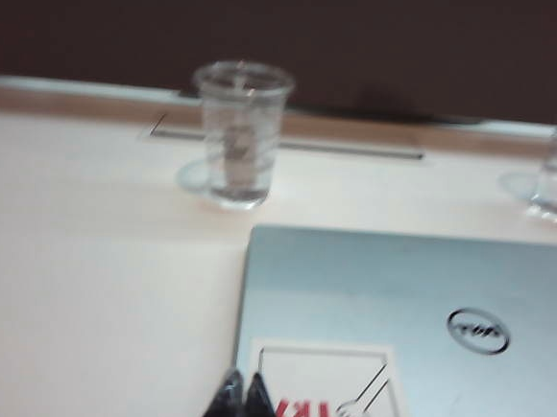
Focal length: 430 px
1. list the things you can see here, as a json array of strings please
["silver dell laptop", "white sticker with red lettering", "clear plastic cup", "partly visible clear cup or glass", "pale table", "dark gripper tips"]
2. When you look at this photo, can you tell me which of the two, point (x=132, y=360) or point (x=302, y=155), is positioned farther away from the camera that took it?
Point (x=302, y=155)
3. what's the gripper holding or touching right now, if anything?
nothing that i can see
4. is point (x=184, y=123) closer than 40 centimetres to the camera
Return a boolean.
False
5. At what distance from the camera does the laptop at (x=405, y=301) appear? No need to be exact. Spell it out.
Thirty-one centimetres
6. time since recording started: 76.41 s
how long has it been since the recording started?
it's been 76.41 s since the recording started.
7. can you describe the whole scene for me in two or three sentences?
a closed silver dell laptop with a white and red sticker sits on a pale table. a clear plastic cup stands behind it, and part of another clear cup or glass shows at the right edge. the photo is a bit blurry and the background past the table is dark.
